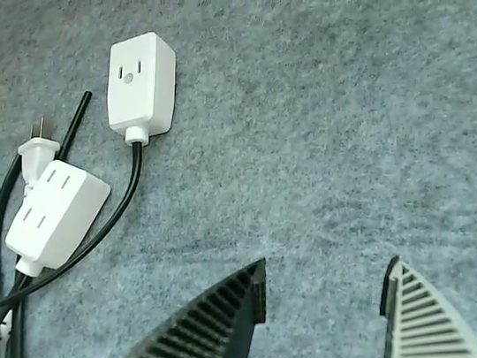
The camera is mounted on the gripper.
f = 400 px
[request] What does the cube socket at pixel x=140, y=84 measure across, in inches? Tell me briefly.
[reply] Width-wise, the cube socket at pixel x=140, y=84 comes in at 1.3 in.
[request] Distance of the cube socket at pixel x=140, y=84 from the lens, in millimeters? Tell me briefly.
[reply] The cube socket at pixel x=140, y=84 has a depth from the camera of 197 mm.
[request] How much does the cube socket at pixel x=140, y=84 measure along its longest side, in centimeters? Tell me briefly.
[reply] The longest visible dimension of the cube socket at pixel x=140, y=84 is 5.7 cm.
